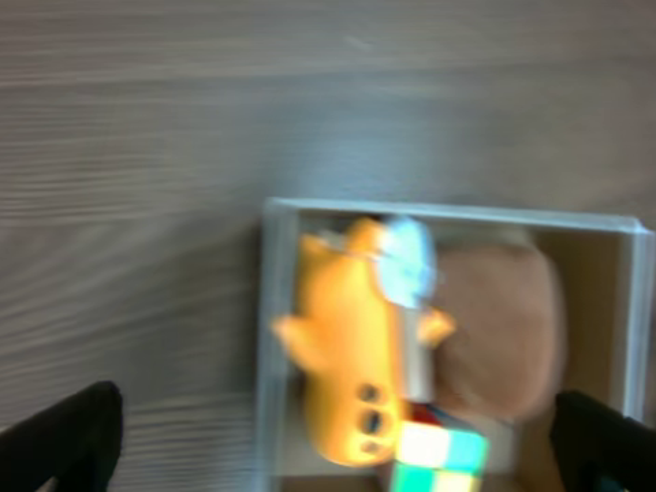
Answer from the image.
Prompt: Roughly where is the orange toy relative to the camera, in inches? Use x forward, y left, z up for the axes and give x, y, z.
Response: (9.7, 0.0, -2.0)

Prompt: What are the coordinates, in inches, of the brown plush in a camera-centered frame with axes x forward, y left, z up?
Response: (9.3, -3.3, -1.0)

